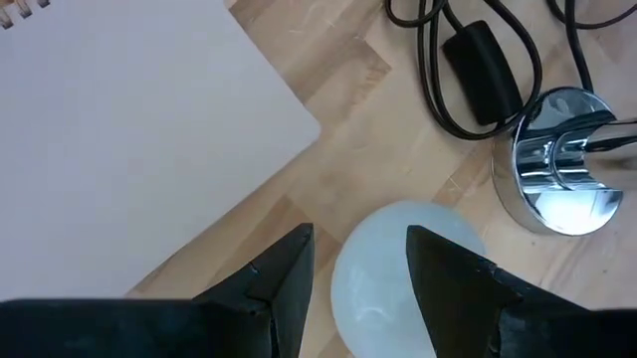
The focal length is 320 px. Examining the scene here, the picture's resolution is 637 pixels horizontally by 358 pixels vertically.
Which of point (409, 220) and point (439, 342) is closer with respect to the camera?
point (439, 342)

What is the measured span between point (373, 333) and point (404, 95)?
142mm

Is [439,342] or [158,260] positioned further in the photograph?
[158,260]

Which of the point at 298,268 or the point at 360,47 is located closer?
the point at 298,268

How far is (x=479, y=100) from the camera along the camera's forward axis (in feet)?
0.66

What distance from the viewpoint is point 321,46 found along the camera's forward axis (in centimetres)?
18.5

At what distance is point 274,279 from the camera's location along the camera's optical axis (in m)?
0.07

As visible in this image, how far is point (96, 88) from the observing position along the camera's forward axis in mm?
148

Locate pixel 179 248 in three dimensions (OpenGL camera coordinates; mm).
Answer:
(-69, -32, -157)

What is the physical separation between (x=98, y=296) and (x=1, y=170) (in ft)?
0.22

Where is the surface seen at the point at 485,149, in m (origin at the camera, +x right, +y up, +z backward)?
(0.109, 0.021, -0.212)

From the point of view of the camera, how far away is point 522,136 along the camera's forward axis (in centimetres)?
20.3

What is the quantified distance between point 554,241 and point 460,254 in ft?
0.65

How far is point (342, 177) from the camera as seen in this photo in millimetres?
186

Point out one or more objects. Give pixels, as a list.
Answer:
- black cord (478,60)

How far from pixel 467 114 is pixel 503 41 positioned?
62 mm

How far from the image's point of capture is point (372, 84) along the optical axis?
19.3cm

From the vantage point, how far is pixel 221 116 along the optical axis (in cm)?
16.2
